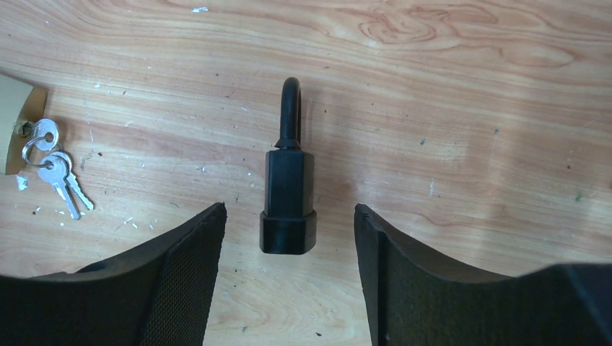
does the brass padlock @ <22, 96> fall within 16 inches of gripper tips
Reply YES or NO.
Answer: YES.
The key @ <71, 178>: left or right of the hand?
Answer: Left.
